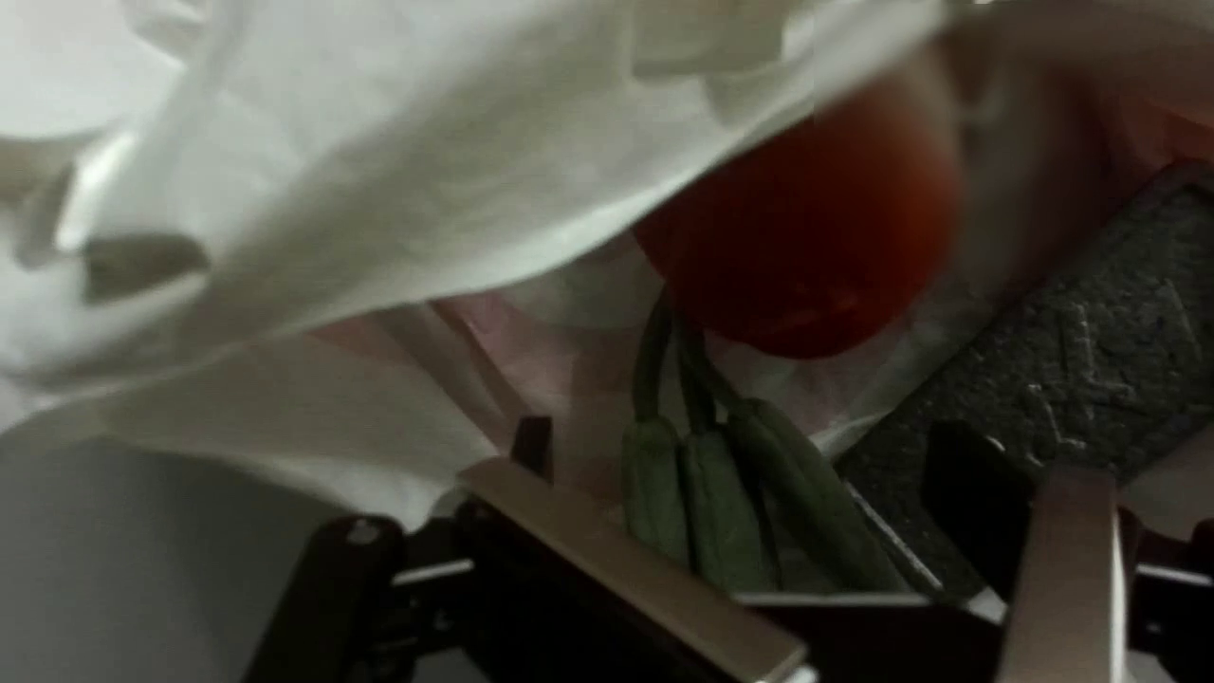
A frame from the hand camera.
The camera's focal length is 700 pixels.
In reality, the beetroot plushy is 2.6 inches wide.
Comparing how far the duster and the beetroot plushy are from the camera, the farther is the duster.
